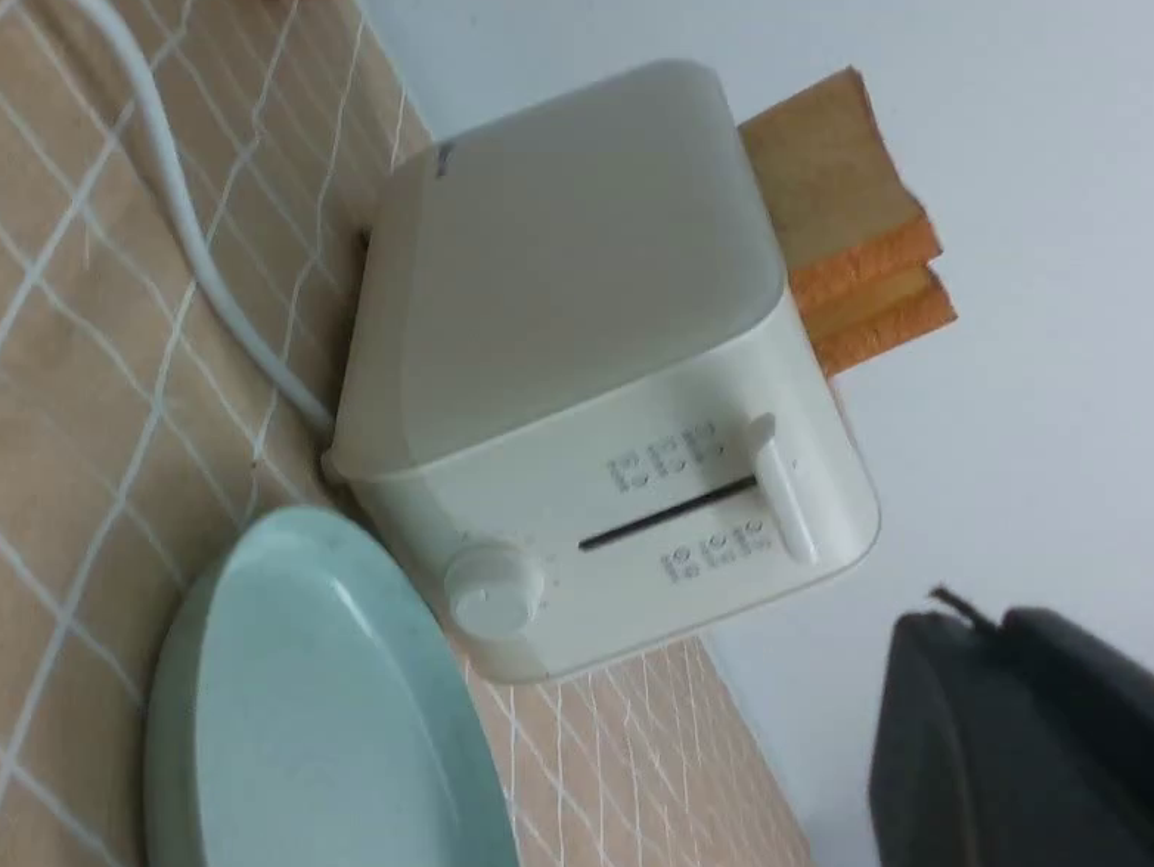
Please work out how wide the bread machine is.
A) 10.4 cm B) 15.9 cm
B
